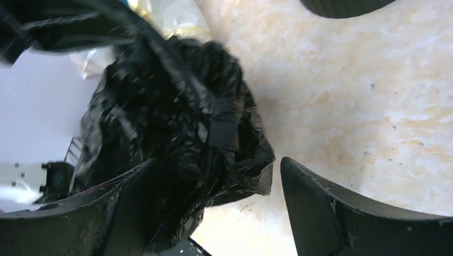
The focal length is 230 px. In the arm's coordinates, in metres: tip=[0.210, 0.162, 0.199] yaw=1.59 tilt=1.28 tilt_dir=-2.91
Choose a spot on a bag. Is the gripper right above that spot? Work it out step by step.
Bag: at (189, 125)
Spot straight below the gripper: (220, 161)
Gap right in the image ≈ -0.008 m
Gap up in the image ≈ 0.019 m
Image right, in the arm's axes = (cos(yaw), sin(yaw)) = (cos(1.59), sin(1.59)) = (-0.019, 1.000)
Image up, in the arm's axes = (-sin(yaw), cos(yaw)) = (-1.000, -0.019)
Move = gap right × image right + gap up × image up = -0.008 × (-0.019, 1.000) + 0.019 × (-1.000, -0.019) = (-0.019, -0.008) m
New position = tip + move = (0.210, 0.162) + (-0.019, -0.008) = (0.191, 0.154) m
Length of the move = √((-0.019)² + (-0.008)²) = 0.021 m
Lined up (within 0.02 m)? 0.021 ≥ 0.02, so no
